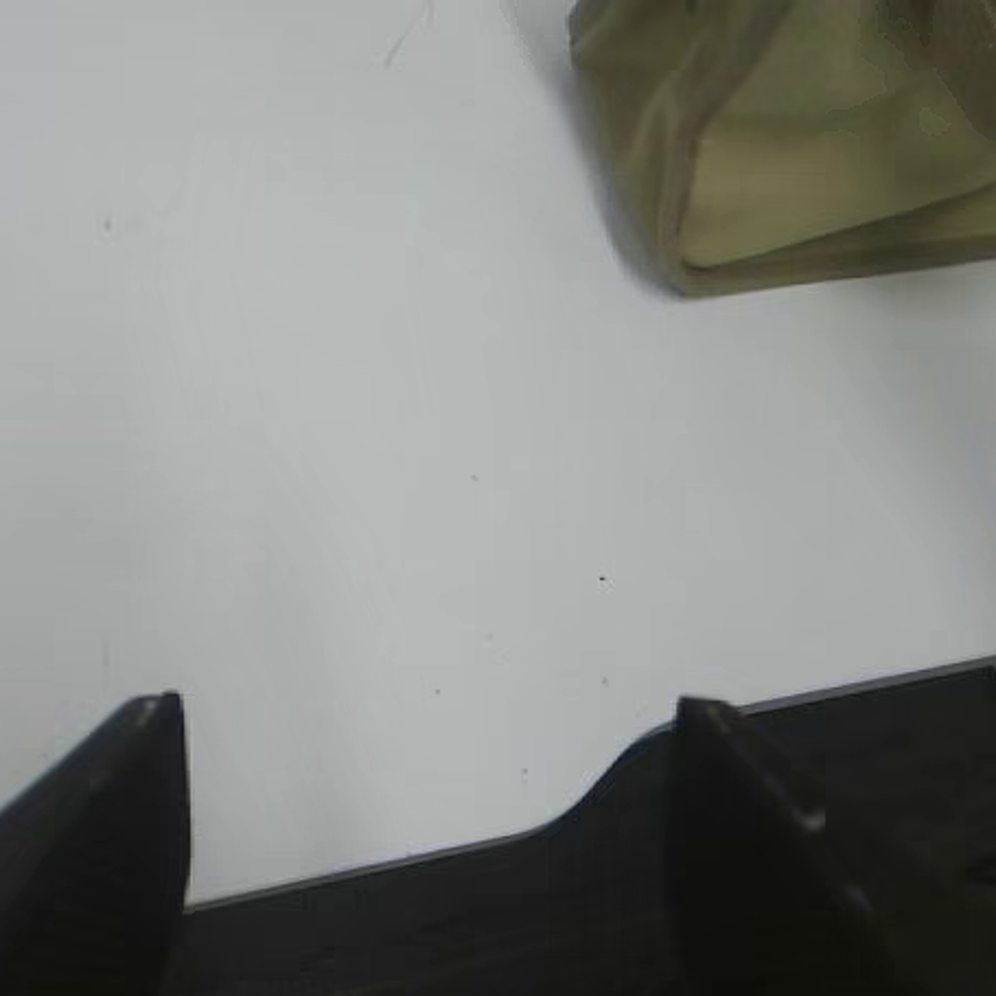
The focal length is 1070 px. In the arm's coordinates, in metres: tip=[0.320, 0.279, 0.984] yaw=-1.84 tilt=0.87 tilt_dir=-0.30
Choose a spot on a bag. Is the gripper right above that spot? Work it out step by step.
Bag: pixel (821, 176)
Going straight down, the gripper lands at: (385, 961)
Gap right in the image ≈ 0.147 m
Gap up in the image ≈ 0.251 m
Image right, in the arm's axes = (cos(yaw), sin(yaw)) = (cos(-1.84), sin(-1.84)) = (-0.266, -0.964)
Image up, in the arm's axes = (-sin(yaw), cos(yaw)) = (0.964, -0.266)
Move = gap right × image right + gap up × image up = 0.147 × (-0.266, -0.964) + 0.251 × (0.964, -0.266) = (0.203, -0.208) m
Target = tip + move = (0.320, 0.279) + (0.203, -0.208) = (0.523, 0.071) m
Length of the move = √(0.203² + (-0.208)²) = 0.291 m
Lined up (within 0.02 m)? 0.291 ≥ 0.02, so no
